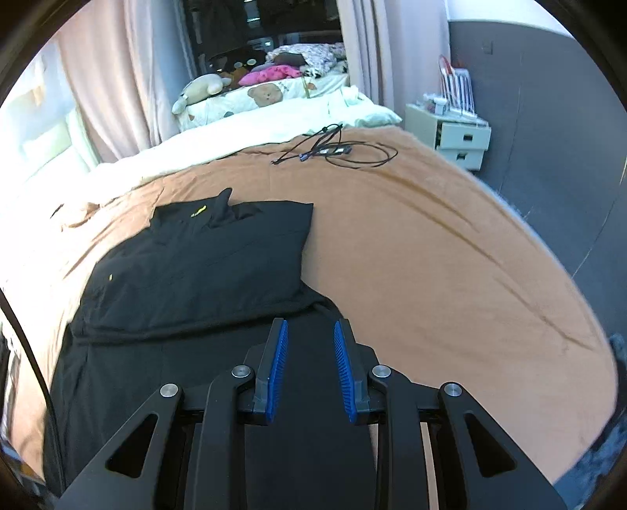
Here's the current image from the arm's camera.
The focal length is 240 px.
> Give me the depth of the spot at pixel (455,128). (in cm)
Roughly 102.0 centimetres from the viewpoint.
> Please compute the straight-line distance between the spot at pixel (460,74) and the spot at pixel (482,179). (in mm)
About 698 millimetres.
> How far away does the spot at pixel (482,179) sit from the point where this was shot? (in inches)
I'd estimate 47.6 inches.
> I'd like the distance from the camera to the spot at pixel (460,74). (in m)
I'd estimate 0.971 metres.
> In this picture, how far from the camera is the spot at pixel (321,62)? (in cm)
It's about 122.2 centimetres away.
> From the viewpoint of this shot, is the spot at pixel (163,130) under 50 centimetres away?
no
